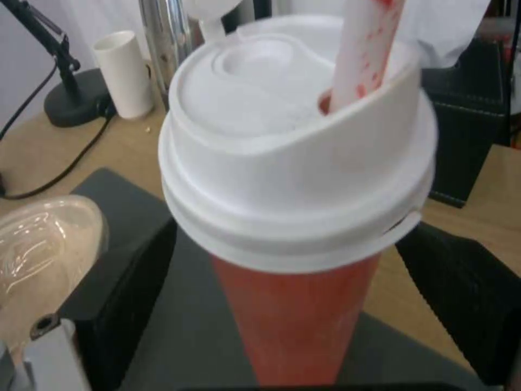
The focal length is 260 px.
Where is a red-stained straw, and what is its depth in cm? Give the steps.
Location: (360, 50)
Endpoints: (338, 51), (387, 61)
Size in pixels = sqrt((387 - 338)**2 + (61 - 51)**2) = 50 px
Physical size ~ 1.0 cm
Distance from the camera = focal length * physical size / size in pixels = 260 * 1.0 / 50 = 5.2 cm
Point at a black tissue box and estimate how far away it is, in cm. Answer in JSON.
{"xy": [461, 131], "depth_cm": 25.3}
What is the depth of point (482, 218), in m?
0.281
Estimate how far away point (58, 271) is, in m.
0.248
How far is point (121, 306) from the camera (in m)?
0.079
